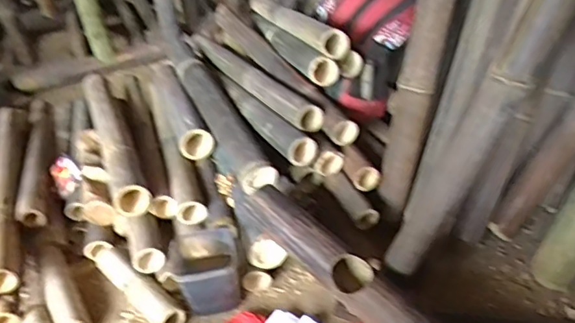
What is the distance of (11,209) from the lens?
1.043 meters

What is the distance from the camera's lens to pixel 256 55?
1.270 metres

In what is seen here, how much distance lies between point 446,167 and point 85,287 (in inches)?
29.13

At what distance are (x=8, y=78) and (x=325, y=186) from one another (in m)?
1.212

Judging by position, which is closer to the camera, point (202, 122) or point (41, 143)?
point (202, 122)

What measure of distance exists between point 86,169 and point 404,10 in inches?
30.02

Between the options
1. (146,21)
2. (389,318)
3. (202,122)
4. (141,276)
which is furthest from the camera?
(146,21)

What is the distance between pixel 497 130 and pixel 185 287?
21.92 inches

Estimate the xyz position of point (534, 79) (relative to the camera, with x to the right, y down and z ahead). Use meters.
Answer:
(0.310, -0.103, 0.648)

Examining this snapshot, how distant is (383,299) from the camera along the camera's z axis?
2.541ft

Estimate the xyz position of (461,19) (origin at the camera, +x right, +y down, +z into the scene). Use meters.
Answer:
(0.291, -0.238, 0.864)

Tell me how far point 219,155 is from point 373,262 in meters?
0.413

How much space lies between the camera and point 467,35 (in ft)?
2.758

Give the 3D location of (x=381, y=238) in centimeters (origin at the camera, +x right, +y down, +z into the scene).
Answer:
(19.3, 15.7, 105.4)

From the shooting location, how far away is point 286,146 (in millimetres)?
1002

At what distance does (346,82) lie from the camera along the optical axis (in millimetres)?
1041

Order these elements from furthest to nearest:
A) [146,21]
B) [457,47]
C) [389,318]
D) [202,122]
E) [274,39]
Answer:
[146,21], [274,39], [202,122], [457,47], [389,318]

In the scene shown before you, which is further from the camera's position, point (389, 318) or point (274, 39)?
point (274, 39)

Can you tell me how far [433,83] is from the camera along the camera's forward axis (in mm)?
900

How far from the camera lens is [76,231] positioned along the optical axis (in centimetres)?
113.4

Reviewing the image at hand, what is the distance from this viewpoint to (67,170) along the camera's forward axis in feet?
3.853

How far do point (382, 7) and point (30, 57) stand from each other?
1159 millimetres

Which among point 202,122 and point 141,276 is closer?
point 141,276
